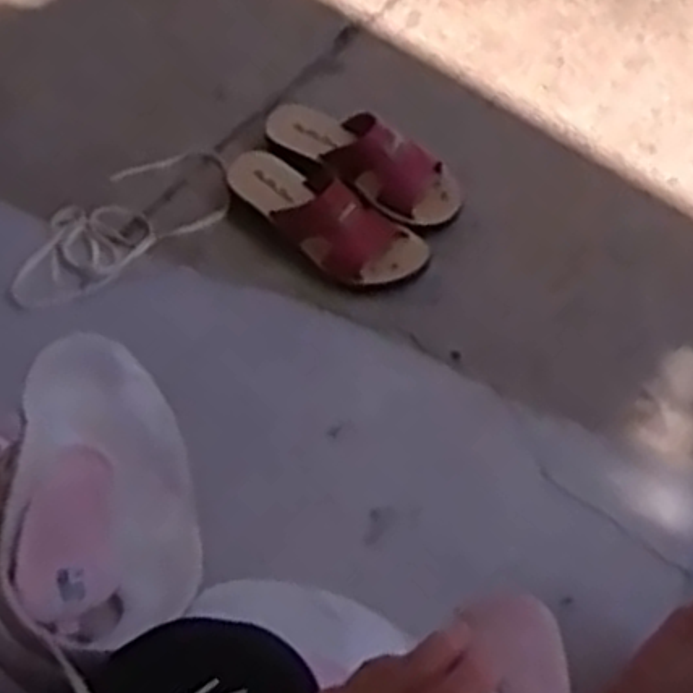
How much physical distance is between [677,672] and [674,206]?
0.55 m

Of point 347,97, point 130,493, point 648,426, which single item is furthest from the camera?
point 347,97

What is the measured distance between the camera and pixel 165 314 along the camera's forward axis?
1.11 meters

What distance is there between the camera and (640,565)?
0.97m

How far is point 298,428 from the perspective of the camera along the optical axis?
104.1cm

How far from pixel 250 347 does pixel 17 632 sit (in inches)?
19.20

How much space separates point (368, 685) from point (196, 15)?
990 mm

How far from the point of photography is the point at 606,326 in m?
1.12

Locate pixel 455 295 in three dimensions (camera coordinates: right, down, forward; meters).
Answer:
(0.109, -0.051, 1.128)

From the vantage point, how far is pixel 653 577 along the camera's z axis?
3.167 feet

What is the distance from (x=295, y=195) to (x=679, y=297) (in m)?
0.40

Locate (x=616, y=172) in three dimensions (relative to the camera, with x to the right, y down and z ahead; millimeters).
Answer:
(288, -186, 1208)

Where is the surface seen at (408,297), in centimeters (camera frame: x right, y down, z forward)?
(6.2, -4.9, 112.5)

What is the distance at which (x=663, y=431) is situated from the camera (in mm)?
1058

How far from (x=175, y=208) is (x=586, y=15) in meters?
0.56

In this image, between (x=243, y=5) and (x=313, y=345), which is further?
(x=243, y=5)

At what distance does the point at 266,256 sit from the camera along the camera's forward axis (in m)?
1.15

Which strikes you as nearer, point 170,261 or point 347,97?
point 170,261

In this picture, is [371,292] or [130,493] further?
[371,292]

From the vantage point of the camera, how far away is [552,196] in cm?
118.9

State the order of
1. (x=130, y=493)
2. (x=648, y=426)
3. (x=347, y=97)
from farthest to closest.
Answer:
(x=347, y=97), (x=648, y=426), (x=130, y=493)

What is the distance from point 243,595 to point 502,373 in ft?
1.25

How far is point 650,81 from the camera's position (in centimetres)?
130.9
